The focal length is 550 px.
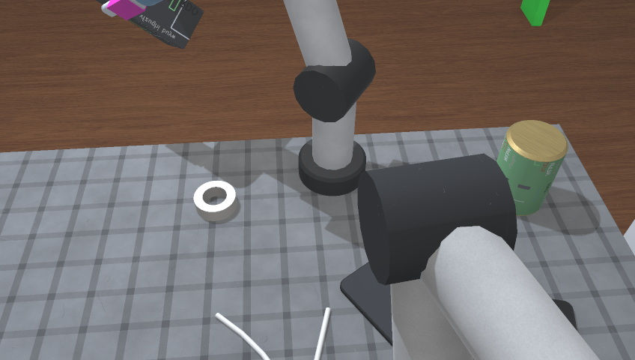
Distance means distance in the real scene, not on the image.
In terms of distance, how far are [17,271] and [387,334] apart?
449 millimetres

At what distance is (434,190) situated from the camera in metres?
0.242

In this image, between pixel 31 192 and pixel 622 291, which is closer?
pixel 622 291

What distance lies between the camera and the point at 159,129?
1.791 metres

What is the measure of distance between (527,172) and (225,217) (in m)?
0.385

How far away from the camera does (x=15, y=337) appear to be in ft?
2.002

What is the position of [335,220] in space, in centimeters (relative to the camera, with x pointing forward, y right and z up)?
(72.5, 2.4, -5.3)

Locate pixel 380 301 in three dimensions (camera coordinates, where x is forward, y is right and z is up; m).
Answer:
(0.634, 0.073, -0.140)

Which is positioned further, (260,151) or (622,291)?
(260,151)

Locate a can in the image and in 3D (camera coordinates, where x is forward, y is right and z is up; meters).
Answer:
(531, 162), at (0.658, 0.255, 0.021)

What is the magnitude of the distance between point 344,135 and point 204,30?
5.440ft

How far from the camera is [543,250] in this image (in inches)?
27.35

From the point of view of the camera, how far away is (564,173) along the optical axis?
78.5 centimetres

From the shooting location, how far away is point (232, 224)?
28.31 inches

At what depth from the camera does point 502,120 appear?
1832 millimetres

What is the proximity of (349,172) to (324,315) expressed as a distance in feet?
0.655

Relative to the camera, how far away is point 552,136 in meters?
0.676

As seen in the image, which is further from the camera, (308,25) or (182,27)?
(182,27)
